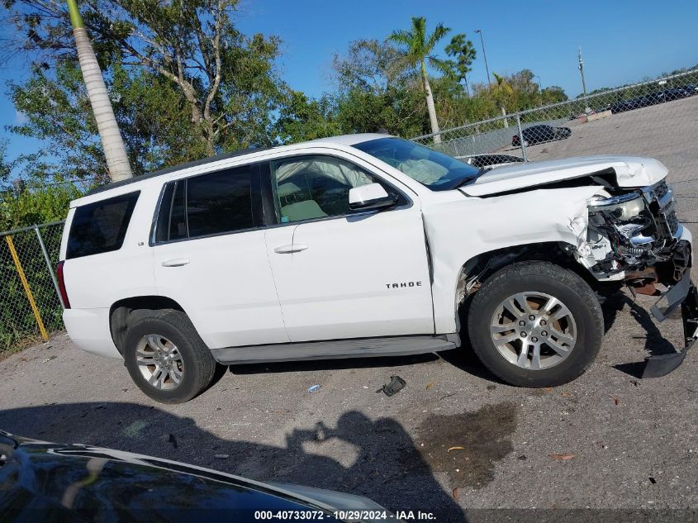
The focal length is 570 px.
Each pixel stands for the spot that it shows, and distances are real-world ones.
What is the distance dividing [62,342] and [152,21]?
576 inches

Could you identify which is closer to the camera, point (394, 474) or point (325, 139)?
point (394, 474)

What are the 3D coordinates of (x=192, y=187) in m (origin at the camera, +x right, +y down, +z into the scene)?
(-1.38, -0.65, 5.04)

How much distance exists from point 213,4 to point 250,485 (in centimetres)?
2151

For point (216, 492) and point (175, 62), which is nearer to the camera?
point (216, 492)

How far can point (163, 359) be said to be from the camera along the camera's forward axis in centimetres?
525

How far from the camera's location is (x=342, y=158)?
4520 mm

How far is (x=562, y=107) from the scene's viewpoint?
11141 millimetres

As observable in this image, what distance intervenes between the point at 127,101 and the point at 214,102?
4713 millimetres

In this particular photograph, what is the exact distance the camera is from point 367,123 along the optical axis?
2730 cm

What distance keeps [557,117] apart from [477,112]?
106 ft

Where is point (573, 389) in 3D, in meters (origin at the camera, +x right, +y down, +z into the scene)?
(1.61, 0.92, 4.10)

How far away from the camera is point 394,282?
423 cm

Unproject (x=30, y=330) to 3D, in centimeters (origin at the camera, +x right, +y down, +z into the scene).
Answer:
(-517, 111, 930)

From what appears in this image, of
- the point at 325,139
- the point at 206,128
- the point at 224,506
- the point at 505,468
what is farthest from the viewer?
the point at 206,128

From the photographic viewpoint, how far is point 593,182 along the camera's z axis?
4.06 meters

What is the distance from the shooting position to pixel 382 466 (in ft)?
11.9

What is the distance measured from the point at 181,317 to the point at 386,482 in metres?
2.52

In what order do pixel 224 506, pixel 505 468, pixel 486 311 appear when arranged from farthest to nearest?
pixel 486 311 > pixel 505 468 > pixel 224 506

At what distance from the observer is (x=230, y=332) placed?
4879mm

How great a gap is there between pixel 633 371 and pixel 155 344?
3.97m

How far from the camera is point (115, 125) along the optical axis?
34.1ft

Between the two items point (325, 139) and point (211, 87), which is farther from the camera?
point (211, 87)
